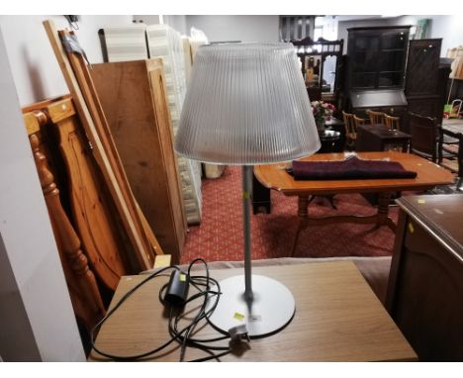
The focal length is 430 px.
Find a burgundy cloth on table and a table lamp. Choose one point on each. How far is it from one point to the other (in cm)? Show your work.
Burgundy cloth on table: pixel (349, 169), depth ≈ 262.2 cm
Table lamp: pixel (246, 137), depth ≈ 98.6 cm
Gap in the image plane ≈ 68.0 cm
Depth gap = 262.2 - 98.6 = 163.6 cm
Total distance = sqrt(gap in the image plane^2 + depth gap^2) = sqrt(68.0^2 + 163.6^2) = 177.2 cm
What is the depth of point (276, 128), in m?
0.997
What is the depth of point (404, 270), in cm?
147.3
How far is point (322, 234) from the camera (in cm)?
326.4
